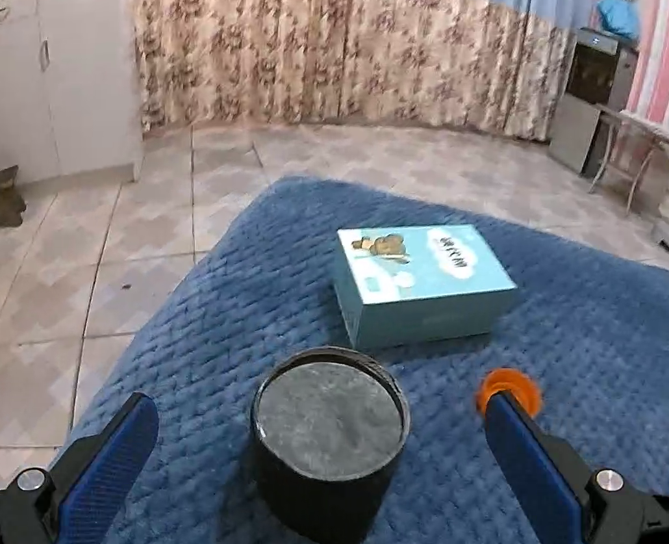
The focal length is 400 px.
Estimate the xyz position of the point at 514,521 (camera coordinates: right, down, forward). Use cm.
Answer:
(9.7, 13.0, 16.7)

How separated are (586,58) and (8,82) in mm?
3216

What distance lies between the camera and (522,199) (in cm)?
178.4

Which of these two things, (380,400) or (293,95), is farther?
(293,95)

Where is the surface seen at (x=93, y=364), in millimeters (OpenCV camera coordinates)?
(-537, 205, 765)

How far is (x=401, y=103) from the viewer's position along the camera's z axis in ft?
7.645

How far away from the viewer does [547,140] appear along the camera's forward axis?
264.3cm

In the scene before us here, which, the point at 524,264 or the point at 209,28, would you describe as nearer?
the point at 524,264

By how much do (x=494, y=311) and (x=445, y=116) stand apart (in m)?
2.514

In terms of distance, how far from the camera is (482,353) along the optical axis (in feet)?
0.856

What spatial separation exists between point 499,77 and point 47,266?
271.5 centimetres

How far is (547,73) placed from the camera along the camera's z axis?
2310mm

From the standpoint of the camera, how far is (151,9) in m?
1.518

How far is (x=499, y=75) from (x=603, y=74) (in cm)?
75.0

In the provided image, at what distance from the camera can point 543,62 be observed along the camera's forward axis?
88.79 inches

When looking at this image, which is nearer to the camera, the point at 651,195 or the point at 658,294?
the point at 658,294

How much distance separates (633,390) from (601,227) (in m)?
1.859

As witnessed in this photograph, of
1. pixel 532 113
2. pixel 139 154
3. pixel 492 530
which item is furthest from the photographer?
pixel 532 113

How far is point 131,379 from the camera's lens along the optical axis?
21.0cm

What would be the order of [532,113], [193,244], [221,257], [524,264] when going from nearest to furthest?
[221,257]
[524,264]
[193,244]
[532,113]

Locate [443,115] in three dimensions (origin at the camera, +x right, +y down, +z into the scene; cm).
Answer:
(72.1, -103.2, 244.3)

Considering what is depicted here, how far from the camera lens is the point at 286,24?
180.4cm

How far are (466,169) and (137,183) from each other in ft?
5.191
